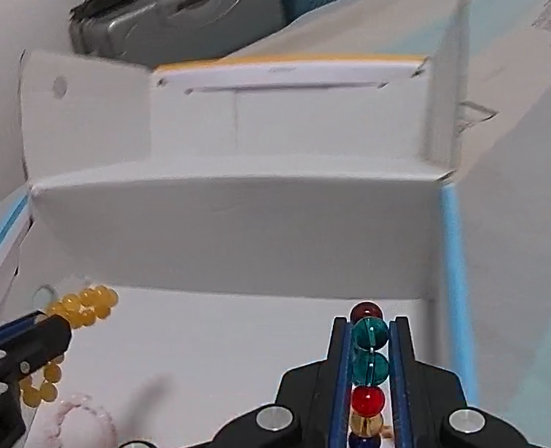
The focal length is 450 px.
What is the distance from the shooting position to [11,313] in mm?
320

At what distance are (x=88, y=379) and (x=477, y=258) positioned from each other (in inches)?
13.75

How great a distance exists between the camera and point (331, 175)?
0.28m

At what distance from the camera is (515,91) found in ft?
1.87

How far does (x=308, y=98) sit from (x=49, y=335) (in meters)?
0.39

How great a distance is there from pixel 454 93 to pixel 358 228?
0.11m

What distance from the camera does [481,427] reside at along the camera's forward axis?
67 mm

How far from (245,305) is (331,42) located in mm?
579

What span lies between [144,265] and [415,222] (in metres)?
0.23

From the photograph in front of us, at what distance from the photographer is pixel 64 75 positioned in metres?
0.39

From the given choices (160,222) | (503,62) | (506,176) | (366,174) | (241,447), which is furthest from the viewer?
(503,62)

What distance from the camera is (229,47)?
36.38 inches

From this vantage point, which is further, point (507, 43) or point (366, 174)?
point (507, 43)

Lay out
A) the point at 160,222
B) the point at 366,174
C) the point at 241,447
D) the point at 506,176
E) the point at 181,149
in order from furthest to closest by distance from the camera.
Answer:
the point at 181,149, the point at 506,176, the point at 160,222, the point at 366,174, the point at 241,447

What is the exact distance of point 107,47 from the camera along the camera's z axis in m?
0.76

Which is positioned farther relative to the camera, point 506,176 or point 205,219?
point 506,176

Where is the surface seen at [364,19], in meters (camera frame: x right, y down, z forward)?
(0.165, -0.413, 0.827)

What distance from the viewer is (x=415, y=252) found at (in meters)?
0.30

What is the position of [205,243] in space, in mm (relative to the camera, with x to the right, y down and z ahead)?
(-54, 15, 343)

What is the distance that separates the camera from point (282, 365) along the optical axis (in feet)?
1.05

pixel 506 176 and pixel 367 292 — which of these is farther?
pixel 506 176

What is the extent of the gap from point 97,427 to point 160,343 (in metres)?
0.09

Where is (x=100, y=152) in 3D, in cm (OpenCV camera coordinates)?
(-18.8, -7.3, 44.9)
